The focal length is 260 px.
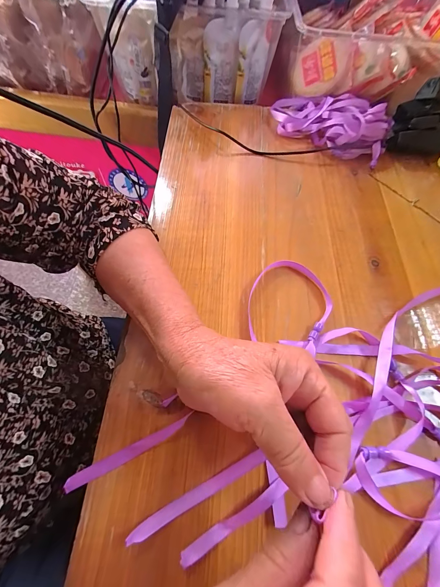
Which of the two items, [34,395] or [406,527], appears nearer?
[406,527]

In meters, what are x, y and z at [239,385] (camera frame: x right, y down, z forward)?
(0.010, 0.048, 0.134)

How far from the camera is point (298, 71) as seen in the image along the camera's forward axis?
0.42 metres

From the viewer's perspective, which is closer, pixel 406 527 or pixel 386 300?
pixel 406 527

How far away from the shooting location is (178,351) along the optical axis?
0.16m

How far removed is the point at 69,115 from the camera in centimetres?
48.7

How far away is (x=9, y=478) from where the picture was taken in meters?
0.23

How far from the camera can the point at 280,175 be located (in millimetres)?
366

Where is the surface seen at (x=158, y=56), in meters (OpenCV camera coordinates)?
(-0.096, -0.369, 0.403)

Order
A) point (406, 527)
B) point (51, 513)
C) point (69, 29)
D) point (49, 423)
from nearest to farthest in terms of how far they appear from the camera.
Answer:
point (406, 527)
point (49, 423)
point (51, 513)
point (69, 29)

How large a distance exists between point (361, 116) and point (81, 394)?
0.53m

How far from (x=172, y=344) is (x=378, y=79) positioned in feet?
1.74

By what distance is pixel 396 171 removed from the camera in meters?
0.38

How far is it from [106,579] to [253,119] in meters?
0.55

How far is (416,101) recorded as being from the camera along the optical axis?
40.1cm

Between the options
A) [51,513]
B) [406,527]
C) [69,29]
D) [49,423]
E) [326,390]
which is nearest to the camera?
[326,390]

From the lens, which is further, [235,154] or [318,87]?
[318,87]

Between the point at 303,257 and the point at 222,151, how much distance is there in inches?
8.23

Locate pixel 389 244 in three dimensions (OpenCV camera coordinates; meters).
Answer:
(0.206, -0.060, 0.314)

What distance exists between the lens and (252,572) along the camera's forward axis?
122 millimetres

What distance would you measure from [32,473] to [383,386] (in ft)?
1.10

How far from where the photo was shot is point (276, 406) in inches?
5.14

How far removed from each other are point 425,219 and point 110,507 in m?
0.45
